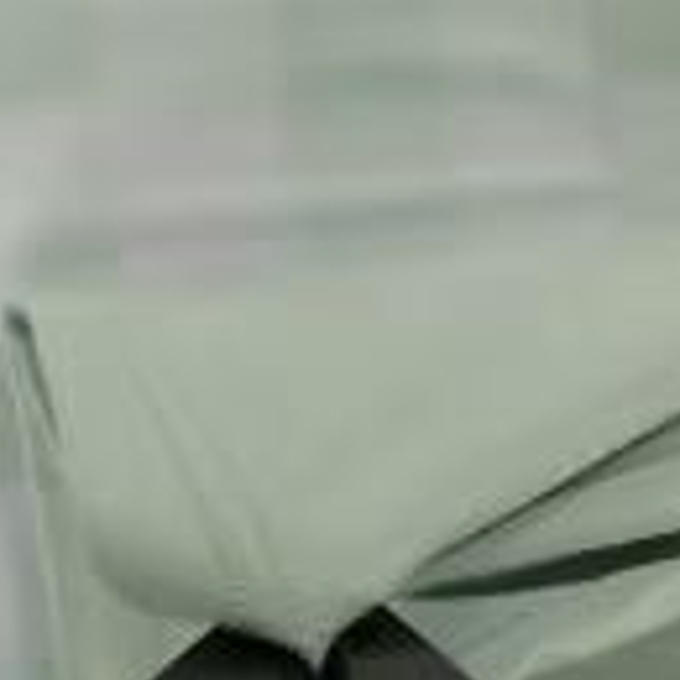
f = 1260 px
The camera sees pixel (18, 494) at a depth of 0.252 m.
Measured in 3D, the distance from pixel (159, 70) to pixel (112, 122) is 0.015 m.
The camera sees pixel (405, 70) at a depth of 0.283 m.
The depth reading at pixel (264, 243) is 0.270 m.
